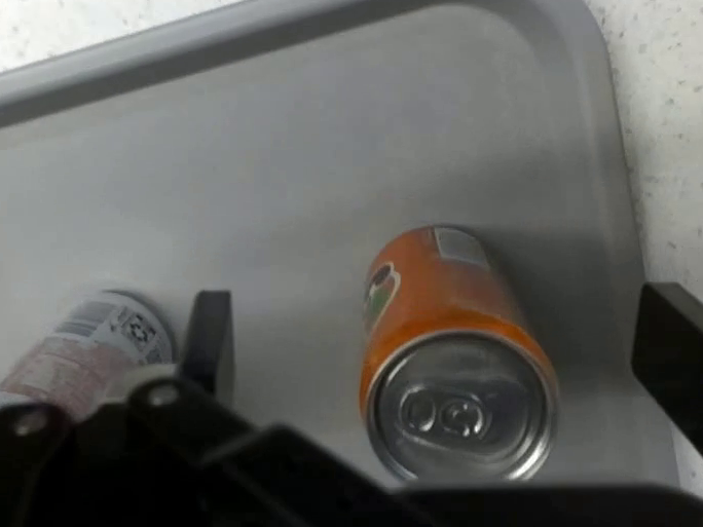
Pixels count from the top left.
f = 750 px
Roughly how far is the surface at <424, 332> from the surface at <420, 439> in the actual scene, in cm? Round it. About 3 cm.
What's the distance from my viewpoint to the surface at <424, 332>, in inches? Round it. It's 8 in away.
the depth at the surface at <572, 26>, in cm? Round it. It's roughly 28 cm from the lens.
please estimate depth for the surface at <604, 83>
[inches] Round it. The camera is 11 in from the surface at <604, 83>.
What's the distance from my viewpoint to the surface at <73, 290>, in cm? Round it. The camera is 32 cm from the surface at <73, 290>.
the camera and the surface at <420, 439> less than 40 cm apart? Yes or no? Yes.
